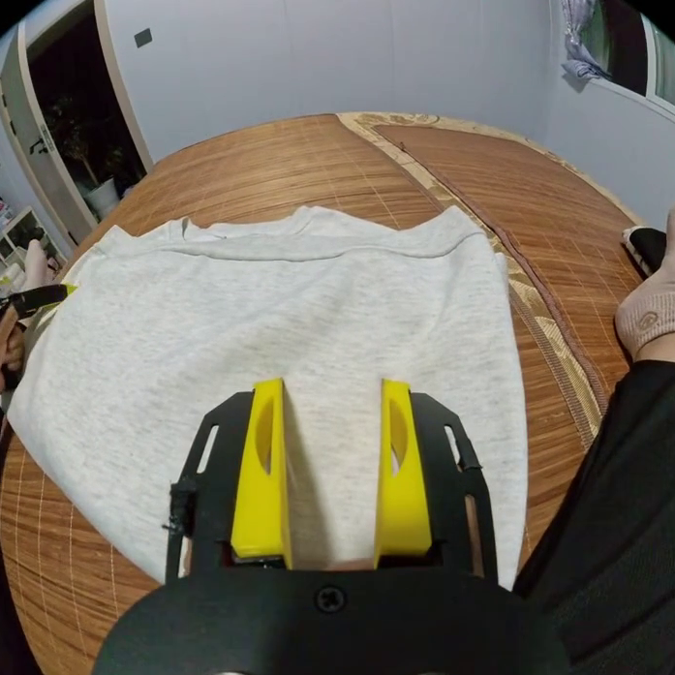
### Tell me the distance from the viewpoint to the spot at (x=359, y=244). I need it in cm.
Around 34.6 cm.

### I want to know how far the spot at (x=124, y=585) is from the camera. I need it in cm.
Maybe 12.9 cm.

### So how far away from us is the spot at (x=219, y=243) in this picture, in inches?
Looks like 16.0 in.

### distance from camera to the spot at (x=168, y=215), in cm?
Somewhere near 58.9 cm.

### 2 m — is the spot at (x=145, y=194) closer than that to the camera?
Yes.

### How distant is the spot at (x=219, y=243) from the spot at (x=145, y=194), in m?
About 0.769 m, straight-line.

